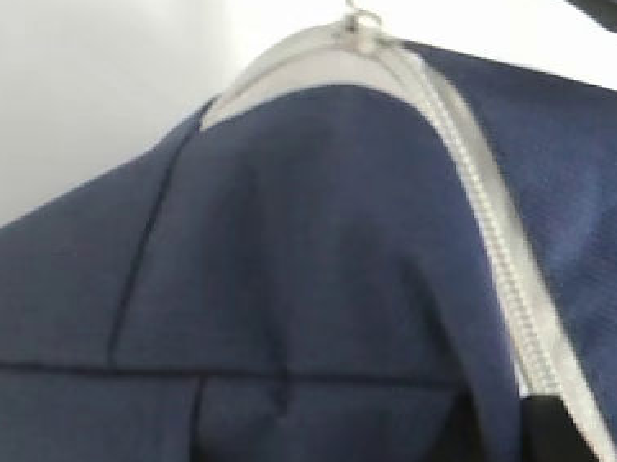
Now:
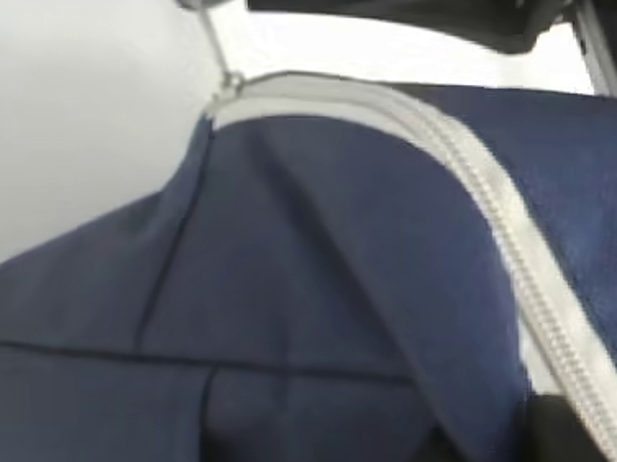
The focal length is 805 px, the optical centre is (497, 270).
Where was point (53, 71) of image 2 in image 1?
[57, 36]
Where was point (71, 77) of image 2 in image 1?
[76, 45]
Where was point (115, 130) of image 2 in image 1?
[120, 107]
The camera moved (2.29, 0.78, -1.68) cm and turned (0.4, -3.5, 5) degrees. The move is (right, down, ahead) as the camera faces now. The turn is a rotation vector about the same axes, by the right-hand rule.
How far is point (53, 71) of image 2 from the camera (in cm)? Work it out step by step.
Match in image 1: (57, 36)
Lens distortion: small
Without the rotation = (57, 36) rotated by (-0.4, 3.5, -5) degrees = (102, 85)
Shift in x = 102 - 53 = 49 px
Pixels from centre = 102 - 497 = -395 px
Depth = (focal length * move right - pixels from centre * move ahead) / shift = (805 * 2.29 - (-395) * (-1.68)) / 49 = (1843.45 - 663.6) / 49 = 1179.85 / 49 = 24.1 cm
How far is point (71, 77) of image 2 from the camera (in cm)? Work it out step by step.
Match in image 1: (76, 45)
Lens distortion: small
Without the rotation = (76, 45) rotated by (-0.4, 3.5, -5) degrees = (120, 92)
Shift in x = 120 - 71 = 49 px
Pixels from centre = 120 - 497 = -377 px
Depth = (focal length * move right - pixels from centre * move ahead) / shift = (805 * 2.29 - (-377) * (-1.68)) / 49 = (1843.45 - 633.36) / 49 = 1210.09 / 49 = 24.7 cm
